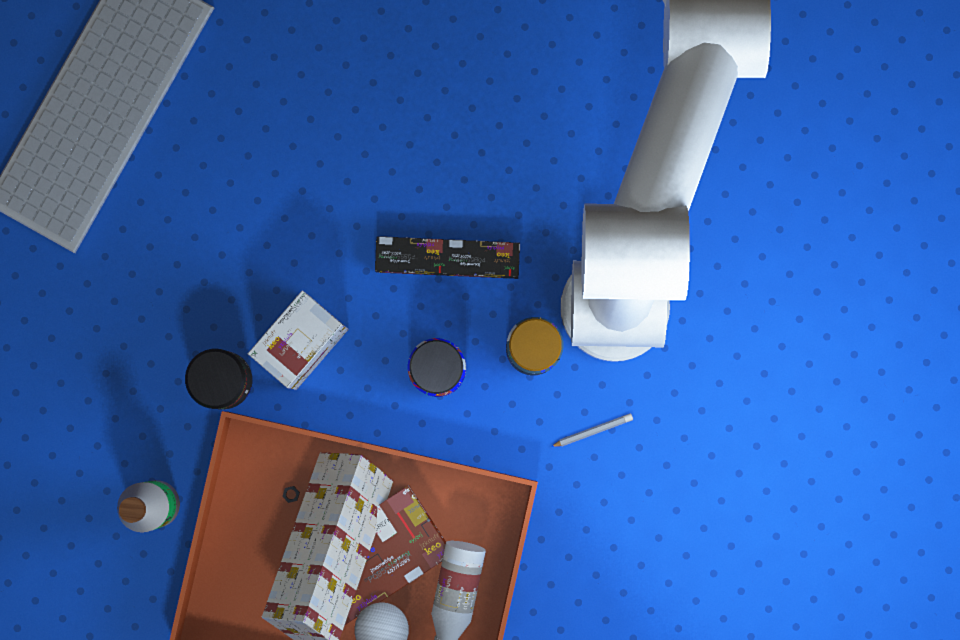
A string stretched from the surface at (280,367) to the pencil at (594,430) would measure 42 cm.
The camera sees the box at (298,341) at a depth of 313 cm.
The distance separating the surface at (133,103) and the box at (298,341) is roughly 40 cm.
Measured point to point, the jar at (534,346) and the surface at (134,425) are 53 cm apart.
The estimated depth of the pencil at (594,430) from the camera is 327 cm.
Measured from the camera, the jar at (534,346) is 314 cm away.
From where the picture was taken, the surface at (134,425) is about 328 cm away.
